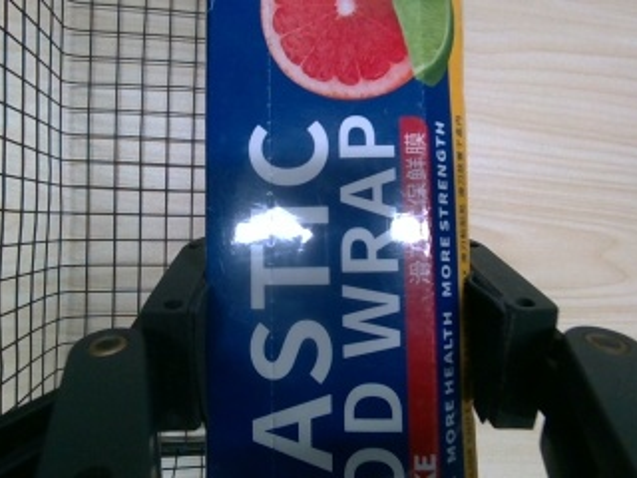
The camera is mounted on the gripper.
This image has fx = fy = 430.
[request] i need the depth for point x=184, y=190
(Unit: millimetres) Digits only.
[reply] 224
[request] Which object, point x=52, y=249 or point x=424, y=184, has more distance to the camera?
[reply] point x=52, y=249
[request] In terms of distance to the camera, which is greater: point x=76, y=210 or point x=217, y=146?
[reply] point x=76, y=210
